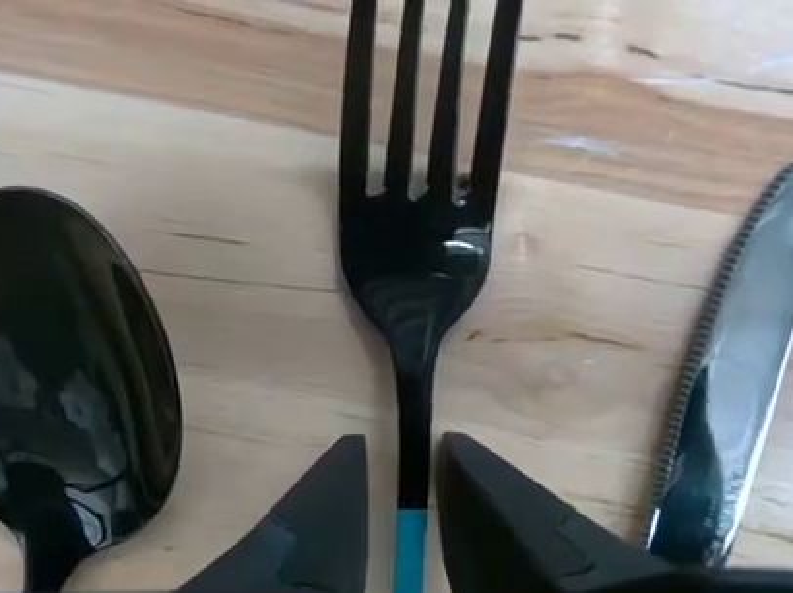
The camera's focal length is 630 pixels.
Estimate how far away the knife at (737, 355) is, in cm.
10.6
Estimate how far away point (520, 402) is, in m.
0.109
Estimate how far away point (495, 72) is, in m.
0.101
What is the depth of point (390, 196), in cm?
10.1
